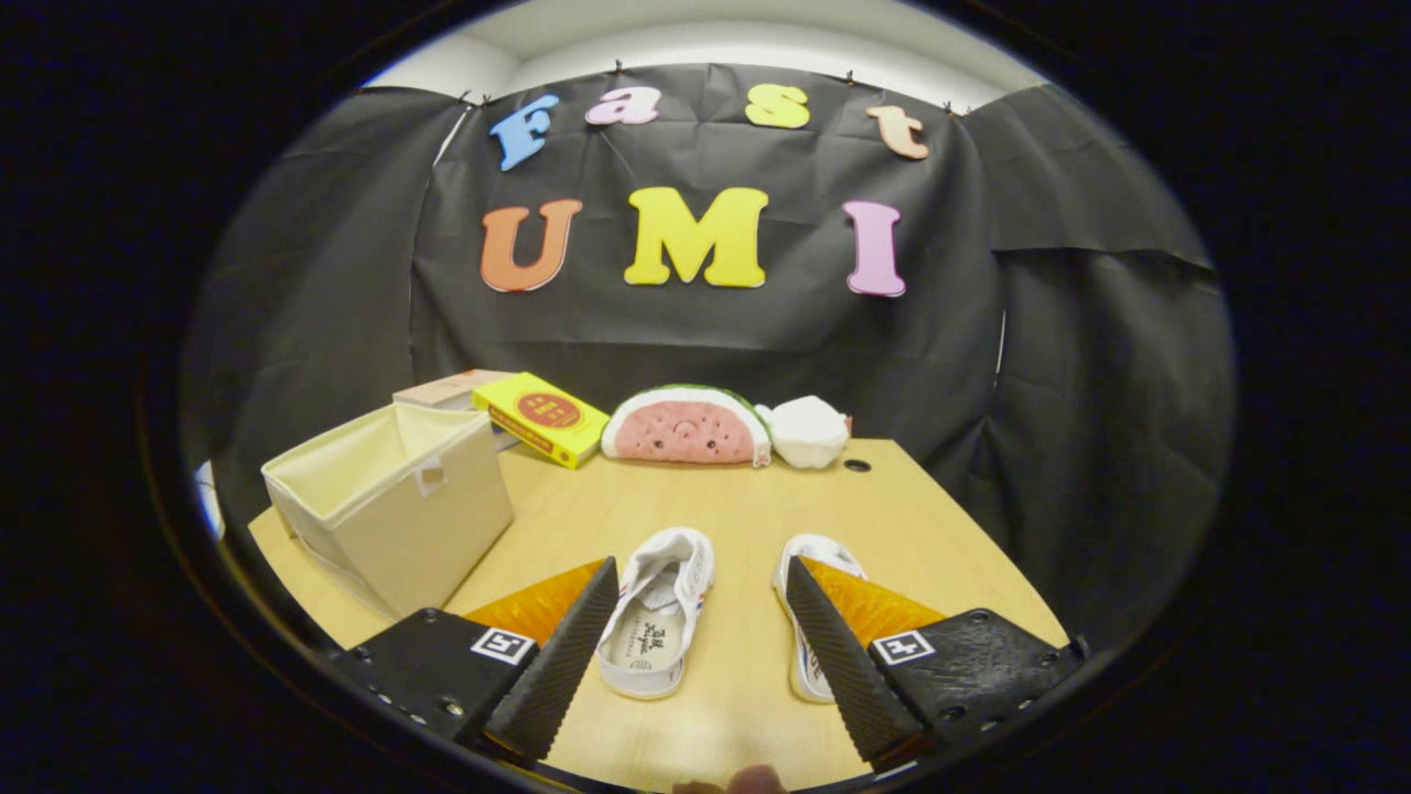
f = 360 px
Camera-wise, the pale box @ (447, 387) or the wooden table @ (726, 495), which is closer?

That's the wooden table.

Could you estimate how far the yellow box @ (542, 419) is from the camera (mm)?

Depth: 605 millimeters.

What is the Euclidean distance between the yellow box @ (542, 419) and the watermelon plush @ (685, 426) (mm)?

Around 269 millimeters.

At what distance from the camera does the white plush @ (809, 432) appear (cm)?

About 59.4 centimeters from the camera.

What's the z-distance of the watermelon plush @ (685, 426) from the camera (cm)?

59.7 centimeters from the camera.

